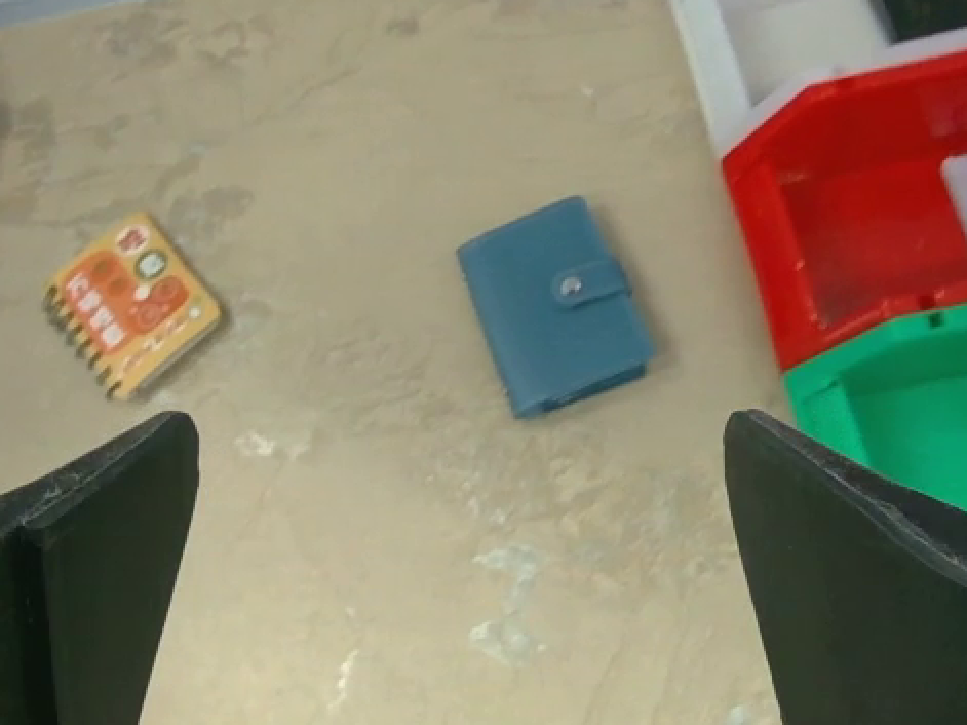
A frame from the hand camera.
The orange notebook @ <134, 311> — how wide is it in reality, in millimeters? about 82 mm
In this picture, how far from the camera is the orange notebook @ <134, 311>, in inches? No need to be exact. about 21 in
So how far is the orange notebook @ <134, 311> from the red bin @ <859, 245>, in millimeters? about 414 mm
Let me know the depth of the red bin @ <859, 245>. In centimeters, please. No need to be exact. about 47 cm
